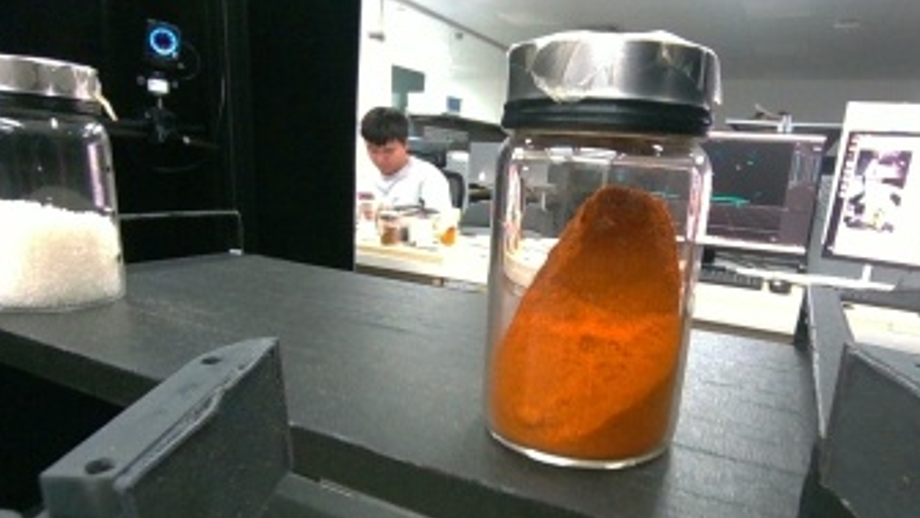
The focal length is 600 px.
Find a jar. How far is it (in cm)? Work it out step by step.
Pixel: (606, 176)
Opposite edges: (573, 463), (618, 35)
Size in the image = √((618 − 573)² + (463 − 35)²) = 430 px
Real size ≈ 10.0 cm
Depth = focal length × real size / size in the image = 600 × 10.0 / 430 = 14.0 cm
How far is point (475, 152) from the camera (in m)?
5.074
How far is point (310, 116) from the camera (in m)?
1.396
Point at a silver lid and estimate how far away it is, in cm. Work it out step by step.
Pixel: (576, 67)
Opposite edges: (511, 63), (719, 71)
Size in the image = √((719 − 511)² + (71 − 63)²) = 208 px
Real size ≈ 5.0 cm
Depth = focal length × real size / size in the image = 600 × 5.0 / 208 = 14.4 cm
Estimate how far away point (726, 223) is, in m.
1.734
